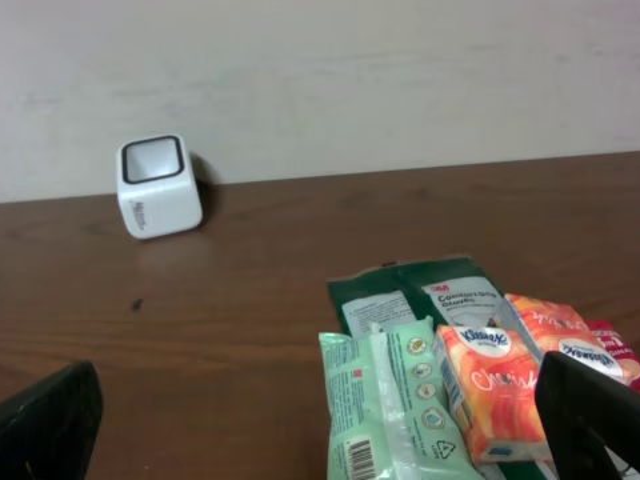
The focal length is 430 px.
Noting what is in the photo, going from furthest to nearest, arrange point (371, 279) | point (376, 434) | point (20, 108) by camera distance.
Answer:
point (20, 108) > point (371, 279) > point (376, 434)

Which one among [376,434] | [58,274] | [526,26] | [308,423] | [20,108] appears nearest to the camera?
[376,434]

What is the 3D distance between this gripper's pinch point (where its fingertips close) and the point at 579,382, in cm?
5.3

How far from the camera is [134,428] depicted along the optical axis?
288mm

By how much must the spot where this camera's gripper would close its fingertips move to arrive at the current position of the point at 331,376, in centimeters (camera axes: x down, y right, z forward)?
(5.4, 1.0, 18.7)

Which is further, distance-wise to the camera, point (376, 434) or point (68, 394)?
point (376, 434)

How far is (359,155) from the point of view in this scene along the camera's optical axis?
1.976 ft

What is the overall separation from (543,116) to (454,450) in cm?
49.3

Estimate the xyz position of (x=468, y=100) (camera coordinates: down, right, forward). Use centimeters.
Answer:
(-18.0, 19.2, 56.2)

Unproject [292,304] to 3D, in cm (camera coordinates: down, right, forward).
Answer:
(5.7, -2.4, 38.5)

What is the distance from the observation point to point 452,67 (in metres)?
0.54

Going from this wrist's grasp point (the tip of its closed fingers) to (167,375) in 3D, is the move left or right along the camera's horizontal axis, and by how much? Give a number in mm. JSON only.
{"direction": "left", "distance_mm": 114}

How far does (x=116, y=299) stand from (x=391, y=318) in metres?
0.26

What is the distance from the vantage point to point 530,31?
0.52 m

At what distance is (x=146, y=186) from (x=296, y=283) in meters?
0.21

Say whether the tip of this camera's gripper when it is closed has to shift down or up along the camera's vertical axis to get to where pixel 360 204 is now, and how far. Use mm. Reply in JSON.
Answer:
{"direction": "up", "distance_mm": 78}

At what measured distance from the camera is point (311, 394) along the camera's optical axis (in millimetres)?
300

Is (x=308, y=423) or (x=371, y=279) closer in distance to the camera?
(x=308, y=423)

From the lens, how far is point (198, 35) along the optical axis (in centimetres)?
52.6

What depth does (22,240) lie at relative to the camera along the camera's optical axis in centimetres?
54.0

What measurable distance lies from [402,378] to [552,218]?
30.2cm

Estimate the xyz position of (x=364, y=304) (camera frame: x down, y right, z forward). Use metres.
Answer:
(0.054, 0.037, 0.362)

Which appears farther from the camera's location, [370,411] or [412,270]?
[412,270]

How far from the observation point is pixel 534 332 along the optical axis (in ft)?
0.90

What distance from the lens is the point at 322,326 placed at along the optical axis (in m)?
0.36

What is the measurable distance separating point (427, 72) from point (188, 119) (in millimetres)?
318

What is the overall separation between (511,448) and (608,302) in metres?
0.20
